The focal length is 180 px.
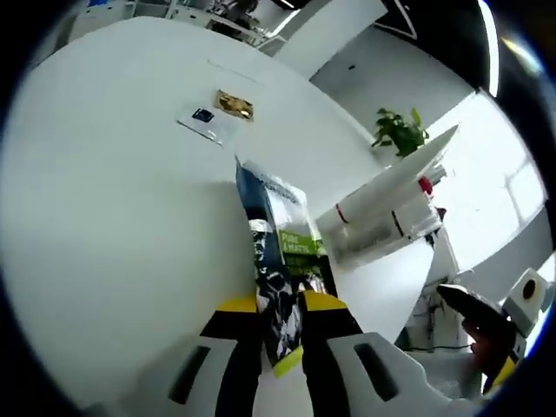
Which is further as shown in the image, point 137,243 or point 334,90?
point 334,90

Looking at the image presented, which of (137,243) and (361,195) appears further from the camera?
(361,195)

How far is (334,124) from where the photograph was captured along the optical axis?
55.4cm

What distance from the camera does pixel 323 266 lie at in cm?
17.0

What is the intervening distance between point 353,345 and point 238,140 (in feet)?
0.691

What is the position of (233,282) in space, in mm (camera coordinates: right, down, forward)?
(-33, 50, 114)

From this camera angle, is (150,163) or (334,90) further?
(334,90)

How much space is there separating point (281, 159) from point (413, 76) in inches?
117.20

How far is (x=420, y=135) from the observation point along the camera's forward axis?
67.3 centimetres

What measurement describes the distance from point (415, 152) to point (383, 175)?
0.131 ft

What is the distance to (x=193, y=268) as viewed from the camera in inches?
4.09

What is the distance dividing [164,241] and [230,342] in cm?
7.6

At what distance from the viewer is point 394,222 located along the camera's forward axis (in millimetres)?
149

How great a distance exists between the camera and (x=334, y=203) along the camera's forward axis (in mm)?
257

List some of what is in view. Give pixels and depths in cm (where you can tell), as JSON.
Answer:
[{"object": "flat card", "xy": [201, 122], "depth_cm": 17.5}, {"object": "small gold packet", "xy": [234, 104], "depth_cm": 23.5}, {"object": "white table", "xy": [113, 191]}]

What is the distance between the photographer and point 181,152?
0.140 m

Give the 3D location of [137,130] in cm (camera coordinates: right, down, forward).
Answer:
(-13.2, -7.1, 11.8)

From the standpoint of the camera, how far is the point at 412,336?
4.408 feet
